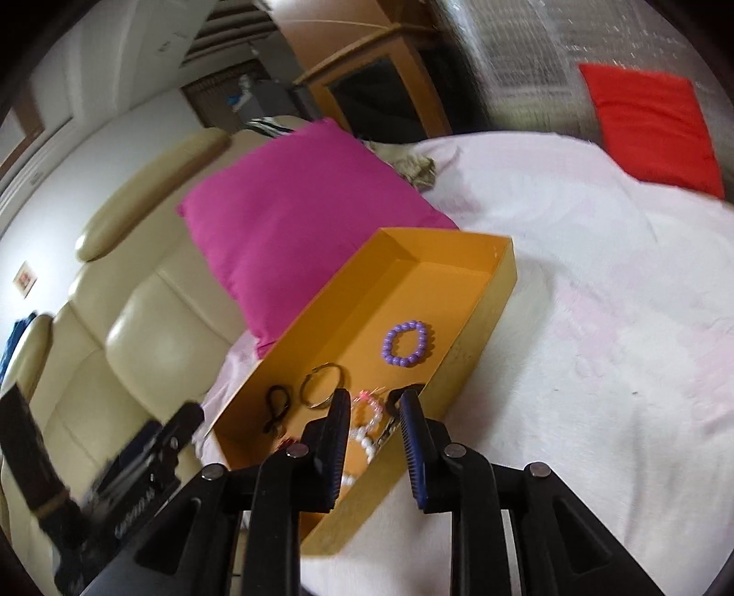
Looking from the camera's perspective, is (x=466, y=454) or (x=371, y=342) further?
(x=371, y=342)

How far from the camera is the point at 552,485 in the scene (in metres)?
0.06

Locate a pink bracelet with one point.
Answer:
(369, 398)

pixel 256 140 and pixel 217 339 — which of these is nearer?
pixel 217 339

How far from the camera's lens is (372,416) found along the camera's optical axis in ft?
0.88

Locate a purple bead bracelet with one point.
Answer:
(407, 344)

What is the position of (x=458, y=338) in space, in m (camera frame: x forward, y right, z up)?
(0.219, 0.070, -0.013)

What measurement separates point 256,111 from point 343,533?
4497 mm

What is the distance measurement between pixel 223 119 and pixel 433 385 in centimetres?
471.0

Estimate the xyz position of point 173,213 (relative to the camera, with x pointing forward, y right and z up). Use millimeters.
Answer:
(499, -461, 254)

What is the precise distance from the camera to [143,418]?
49.1 centimetres

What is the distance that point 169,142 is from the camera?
2.48 meters

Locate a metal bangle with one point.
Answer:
[321, 378]

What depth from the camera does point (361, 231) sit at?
15.78 inches

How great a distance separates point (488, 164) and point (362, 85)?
0.54 m

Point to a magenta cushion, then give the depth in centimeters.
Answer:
[294, 216], 38.2 centimeters

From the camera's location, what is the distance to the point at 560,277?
0.879 feet

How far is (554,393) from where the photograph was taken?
0.666ft

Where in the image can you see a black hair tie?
[276, 406]

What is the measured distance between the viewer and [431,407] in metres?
0.22

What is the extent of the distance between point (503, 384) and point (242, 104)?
15.274ft

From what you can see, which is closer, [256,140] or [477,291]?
[477,291]

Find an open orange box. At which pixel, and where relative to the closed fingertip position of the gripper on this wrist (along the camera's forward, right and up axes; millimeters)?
[482,298], offset (105, 96, 58)
